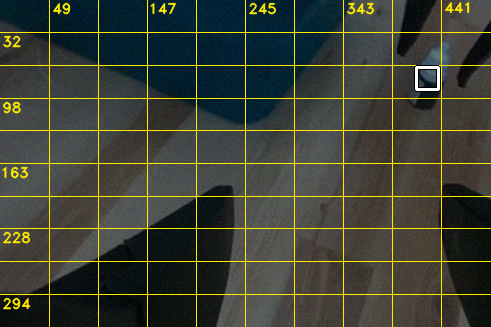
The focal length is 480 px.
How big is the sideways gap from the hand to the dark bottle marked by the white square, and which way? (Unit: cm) Best guess: 7.3 centimeters to the right.
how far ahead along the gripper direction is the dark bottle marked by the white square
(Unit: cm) 20.2 centimeters ahead.
